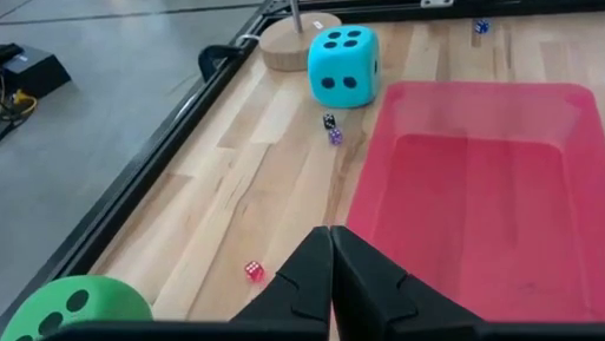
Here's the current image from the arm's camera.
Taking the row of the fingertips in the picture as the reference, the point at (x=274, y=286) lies below it.
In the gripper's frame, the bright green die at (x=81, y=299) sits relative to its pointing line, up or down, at 127 mm down.
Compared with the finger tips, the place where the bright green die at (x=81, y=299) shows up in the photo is lower.
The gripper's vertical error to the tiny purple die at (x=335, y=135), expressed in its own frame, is 59 mm down.
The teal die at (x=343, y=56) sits 386 mm from the gripper's fingertips.
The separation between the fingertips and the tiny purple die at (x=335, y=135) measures 359 mm.
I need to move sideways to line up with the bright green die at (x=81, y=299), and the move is 168 mm to the left.
